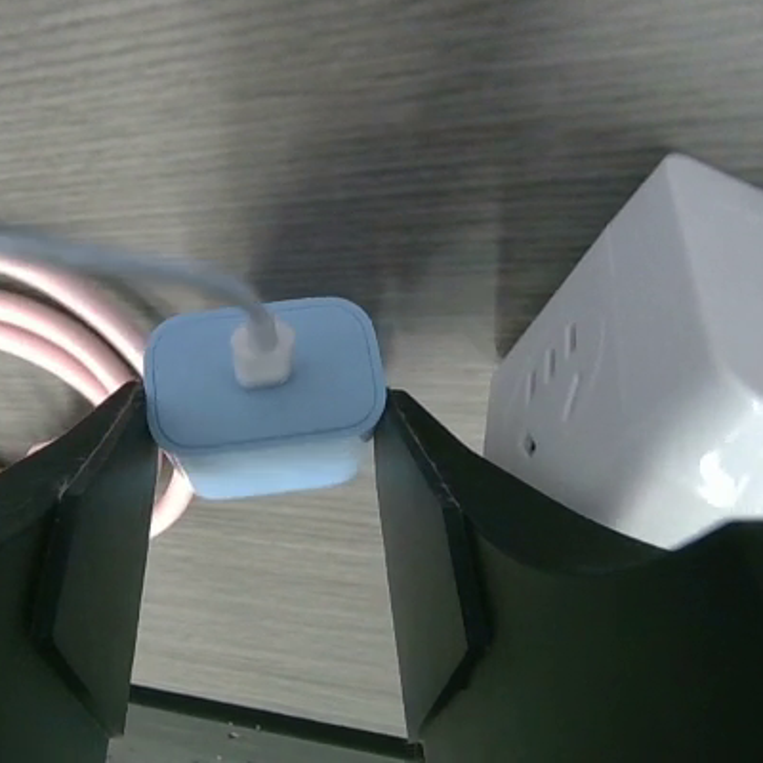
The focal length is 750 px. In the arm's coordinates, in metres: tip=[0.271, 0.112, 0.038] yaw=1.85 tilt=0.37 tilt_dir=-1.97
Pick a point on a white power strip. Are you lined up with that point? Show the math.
White power strip: at (697, 382)
Going straight down, the gripper lands at: (269, 394)
Error right in the picture ≈ 0.062 m
Error up in the picture ≈ 0.046 m
Picture right, in the arm's axes = (cos(yaw), sin(yaw)) = (cos(1.85), sin(1.85)) = (-0.276, 0.961)
Picture up, in the arm's axes = (-sin(yaw), cos(yaw)) = (-0.961, -0.276)
Move = error right * picture right + error up * picture up = 0.062 * (-0.276, 0.961) + 0.046 * (-0.961, -0.276) = (-0.061, 0.047) m
New position = tip + move = (0.271, 0.112) + (-0.061, 0.047) = (0.210, 0.159) m
Length of the move = sqrt((-0.061)^2 + 0.047^2) = 0.077 m
Lined up (within 0.02 m)? 0.077 >= 0.02, so no
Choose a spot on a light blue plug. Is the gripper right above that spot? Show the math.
Light blue plug: at (300, 433)
Going straight down, the gripper lands at: (269, 394)
Error right in the picture ≈ 0.012 m
Error up in the picture ≈ 0.008 m (as if seen from straight overhead; perspective puts the point's pixel below the landing spot)
Picture right, in the arm's axes = (cos(yaw), sin(yaw)) = (cos(1.85), sin(1.85)) = (-0.276, 0.961)
Picture up, in the arm's axes = (-sin(yaw), cos(yaw)) = (-0.961, -0.276)
Move = error right * picture right + error up * picture up = 0.012 * (-0.276, 0.961) + 0.008 * (-0.961, -0.276) = (-0.011, 0.009) m
New position = tip + move = (0.271, 0.112) + (-0.011, 0.009) = (0.260, 0.121) m
Length of the move = sqrt((-0.011)^2 + 0.009^2) = 0.014 m
Lined up (within 0.02 m)? 0.014 < 0.02, so yes
